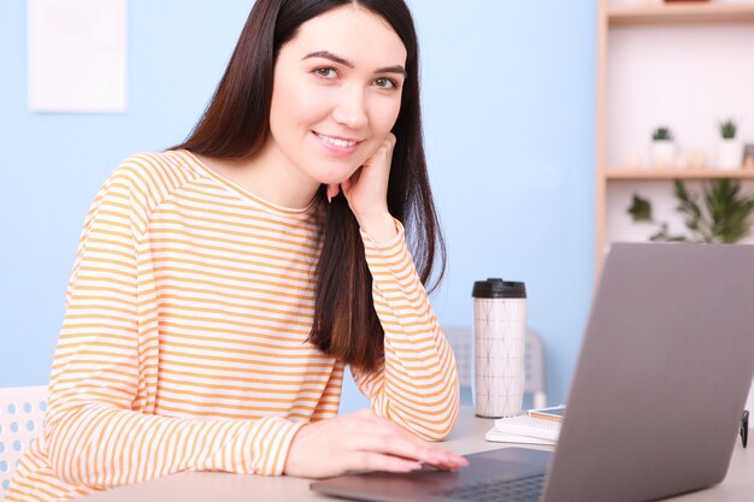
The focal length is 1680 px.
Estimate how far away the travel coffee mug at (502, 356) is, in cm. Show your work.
Endpoints: (499, 278), (501, 418)
Physical size ~ 16.2 cm
Size in pixels = sqrt((501 - 499)**2 + (418 - 278)**2) = 140 px
Distance from the camera = focal length * physical size / size in pixels = 1680 * 16.2 / 140 = 194.4 cm
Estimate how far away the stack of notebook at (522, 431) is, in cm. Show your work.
Endpoints: (486, 433), (558, 437)
Physical size ~ 7.4 cm
Size in pixels = sqrt((558 - 486)**2 + (437 - 433)**2) = 72 px
Distance from the camera = focal length * physical size / size in pixels = 1680 * 7.4 / 72 = 172.7 cm
